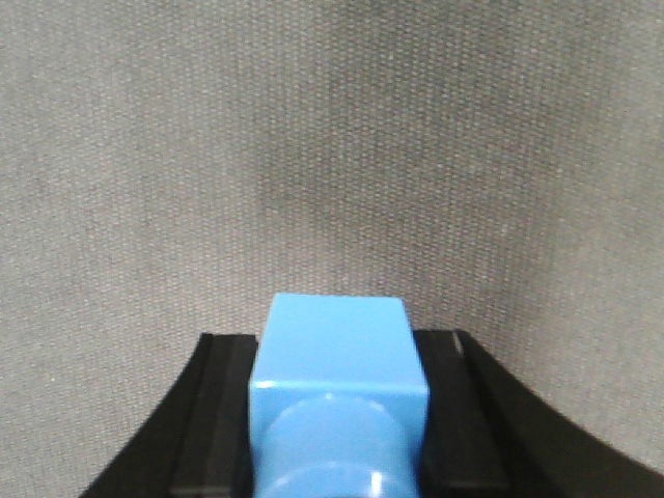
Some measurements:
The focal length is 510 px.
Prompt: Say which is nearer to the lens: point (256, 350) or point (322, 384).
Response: Point (322, 384) sits closer.

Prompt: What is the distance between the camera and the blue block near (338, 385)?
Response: Looks like 0.081 m.

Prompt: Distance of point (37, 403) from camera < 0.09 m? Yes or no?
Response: no

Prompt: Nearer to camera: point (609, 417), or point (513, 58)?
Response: Point (513, 58).

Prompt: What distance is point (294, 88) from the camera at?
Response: Roughly 0.164 m from the viewpoint.

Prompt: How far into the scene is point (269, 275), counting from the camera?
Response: Somewhere near 0.179 m.

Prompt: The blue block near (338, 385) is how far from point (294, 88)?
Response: The distance is about 0.109 m.

